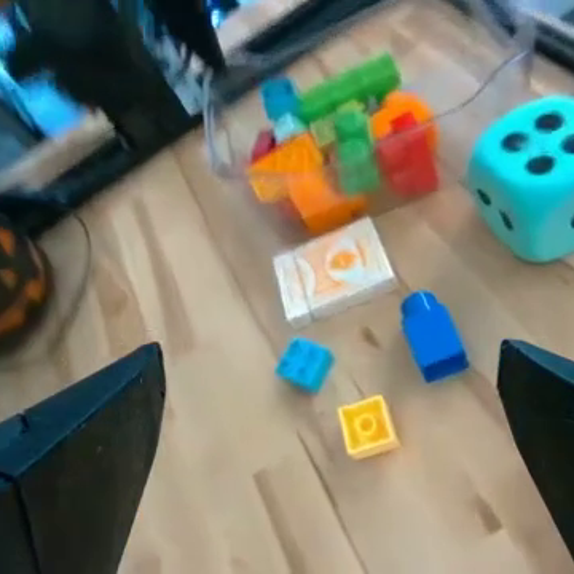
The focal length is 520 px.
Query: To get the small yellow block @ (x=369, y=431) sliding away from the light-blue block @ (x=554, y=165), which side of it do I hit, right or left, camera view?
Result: Right.
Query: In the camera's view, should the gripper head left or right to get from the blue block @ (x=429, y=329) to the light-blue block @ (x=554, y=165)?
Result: Right.
